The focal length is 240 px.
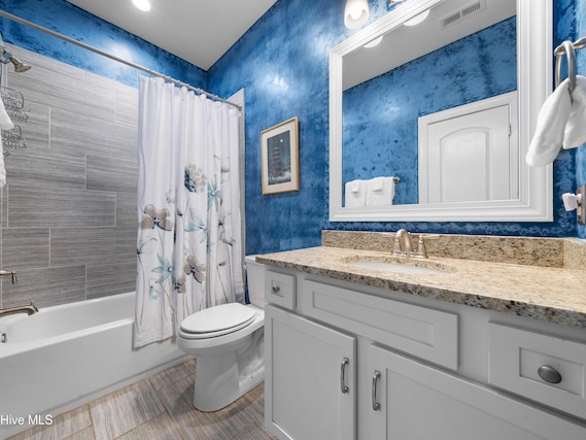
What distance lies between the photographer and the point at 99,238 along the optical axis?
1.90 metres

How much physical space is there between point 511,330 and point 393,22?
1365 millimetres

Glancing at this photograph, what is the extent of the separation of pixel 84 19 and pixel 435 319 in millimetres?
2898

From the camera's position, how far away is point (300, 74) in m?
1.64

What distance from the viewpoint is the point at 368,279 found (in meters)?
0.71

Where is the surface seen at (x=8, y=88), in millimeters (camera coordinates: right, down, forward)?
(-1838, -851, 1542)

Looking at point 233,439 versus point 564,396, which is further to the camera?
point 233,439

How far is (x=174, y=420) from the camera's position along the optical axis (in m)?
1.26

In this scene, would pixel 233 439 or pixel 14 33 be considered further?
pixel 14 33

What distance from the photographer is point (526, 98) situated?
34.8 inches

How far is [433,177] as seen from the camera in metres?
1.10

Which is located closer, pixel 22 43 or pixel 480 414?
pixel 480 414

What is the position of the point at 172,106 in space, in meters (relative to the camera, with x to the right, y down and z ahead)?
(-0.86, -0.80, 1.71)

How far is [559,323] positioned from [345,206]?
1.00 m

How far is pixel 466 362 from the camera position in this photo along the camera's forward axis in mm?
577

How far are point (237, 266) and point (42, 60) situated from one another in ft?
6.56

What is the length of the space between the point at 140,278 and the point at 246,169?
116cm

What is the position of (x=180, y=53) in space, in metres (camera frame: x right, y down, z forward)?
(-1.07, -1.58, 2.29)

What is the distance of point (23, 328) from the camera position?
4.91 ft

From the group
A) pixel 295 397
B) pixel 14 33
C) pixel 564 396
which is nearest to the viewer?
pixel 564 396

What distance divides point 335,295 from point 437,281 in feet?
1.01

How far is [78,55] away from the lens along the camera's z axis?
1.81 metres

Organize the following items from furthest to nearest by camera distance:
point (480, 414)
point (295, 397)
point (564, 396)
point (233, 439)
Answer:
point (233, 439)
point (295, 397)
point (480, 414)
point (564, 396)
